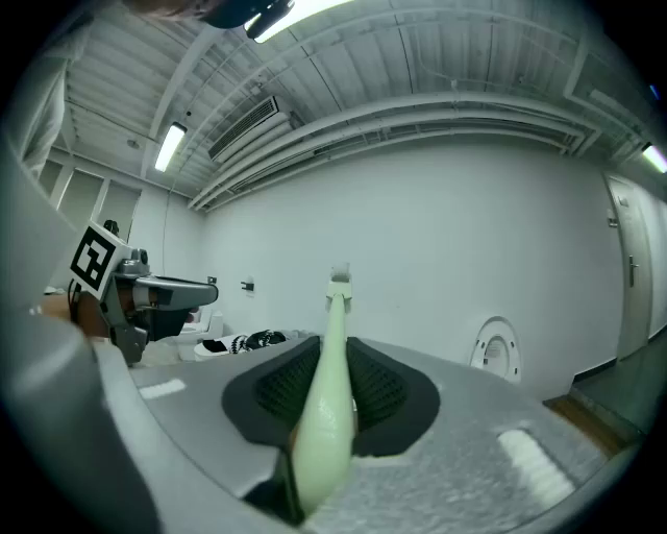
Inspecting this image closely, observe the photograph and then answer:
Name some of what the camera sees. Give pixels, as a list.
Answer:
- brush handle (328, 397)

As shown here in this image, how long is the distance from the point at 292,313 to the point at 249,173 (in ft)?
5.87

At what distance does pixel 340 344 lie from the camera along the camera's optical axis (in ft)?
0.35

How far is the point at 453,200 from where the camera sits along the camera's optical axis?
100.0cm

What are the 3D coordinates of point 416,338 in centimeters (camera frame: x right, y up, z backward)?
(59.7, -54.8, -101.4)

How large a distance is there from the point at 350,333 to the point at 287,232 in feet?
3.99

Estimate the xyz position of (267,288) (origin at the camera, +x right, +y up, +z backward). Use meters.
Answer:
(-0.771, -0.286, -1.719)

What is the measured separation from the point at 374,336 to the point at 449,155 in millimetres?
1652

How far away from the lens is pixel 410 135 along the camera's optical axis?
42.61 inches

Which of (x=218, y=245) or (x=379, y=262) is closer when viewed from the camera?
(x=379, y=262)

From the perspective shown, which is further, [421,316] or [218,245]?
[218,245]

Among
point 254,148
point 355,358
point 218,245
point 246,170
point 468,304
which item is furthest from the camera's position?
point 218,245

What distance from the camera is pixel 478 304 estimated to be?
85.4cm

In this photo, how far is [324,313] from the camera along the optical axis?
4.475 ft

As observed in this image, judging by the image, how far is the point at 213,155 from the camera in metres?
1.44

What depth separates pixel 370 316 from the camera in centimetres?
118.5

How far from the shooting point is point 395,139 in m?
1.14

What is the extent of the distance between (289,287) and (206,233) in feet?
8.78
